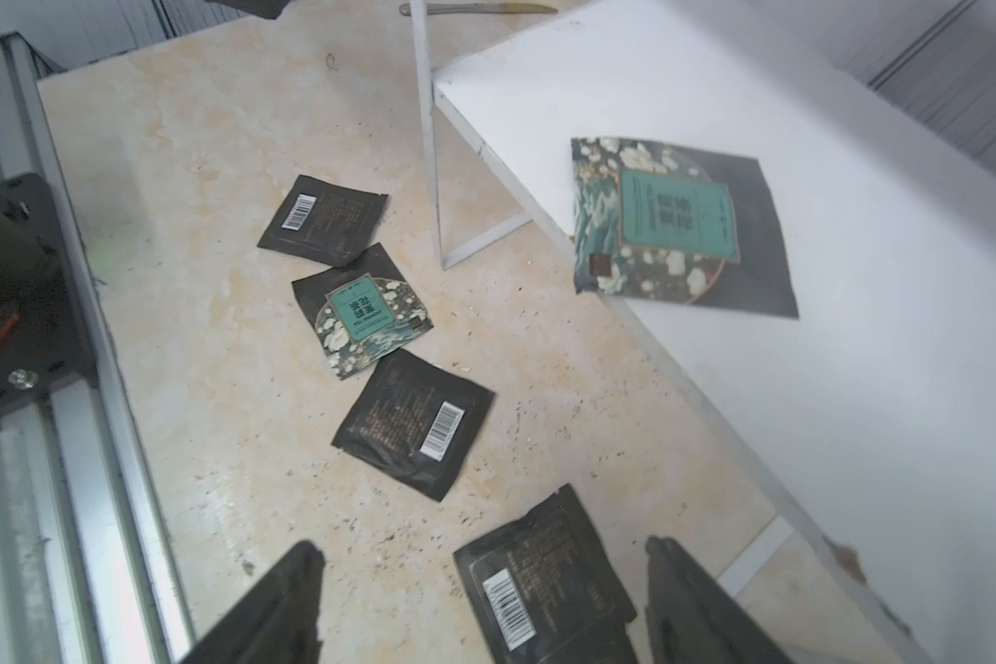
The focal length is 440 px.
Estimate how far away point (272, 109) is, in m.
0.433
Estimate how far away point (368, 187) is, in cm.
39.4
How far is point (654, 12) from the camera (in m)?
0.247
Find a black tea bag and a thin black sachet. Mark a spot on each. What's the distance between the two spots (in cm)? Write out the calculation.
Black tea bag: pixel (321, 227), depth ≈ 36.7 cm
Thin black sachet: pixel (412, 424), depth ≈ 29.6 cm
Difference across the image ≈ 16.2 cm
Depth difference = 36.7 - 29.6 = 7.1 cm
Straight-line distance = √(difference across the image² + depth difference²) = √(16.2² + 7.1²) = 17.7 cm
